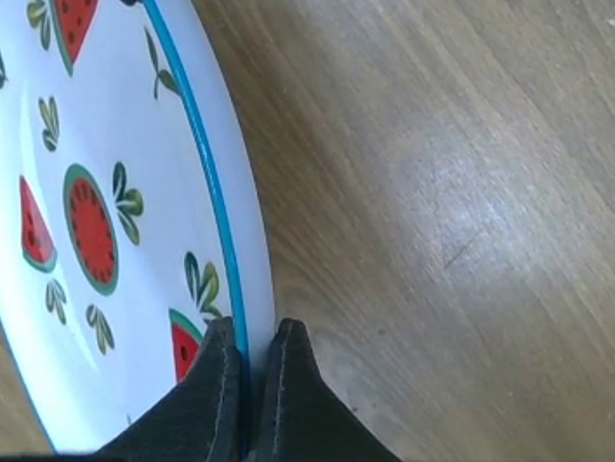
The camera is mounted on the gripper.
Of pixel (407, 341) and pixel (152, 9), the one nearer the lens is pixel (152, 9).
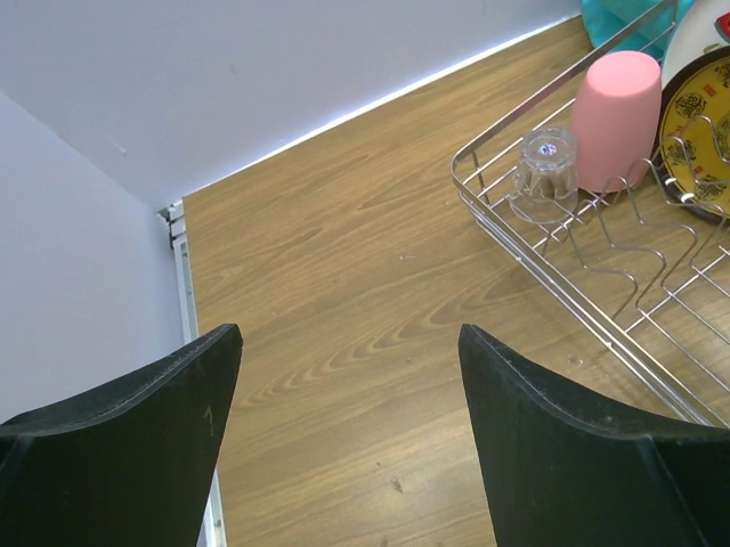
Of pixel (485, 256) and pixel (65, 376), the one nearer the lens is pixel (65, 376).
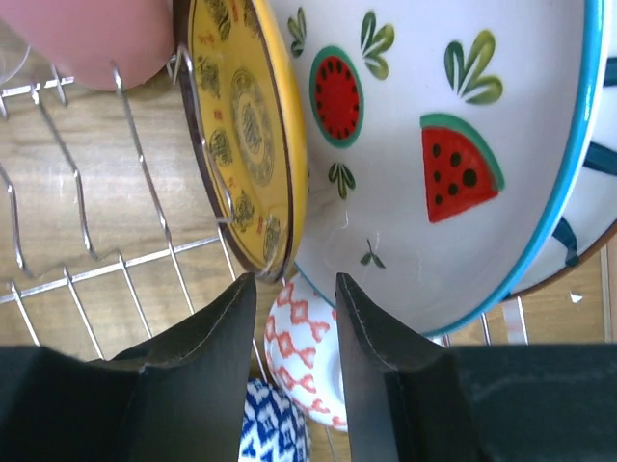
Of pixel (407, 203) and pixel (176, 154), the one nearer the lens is pixel (407, 203).
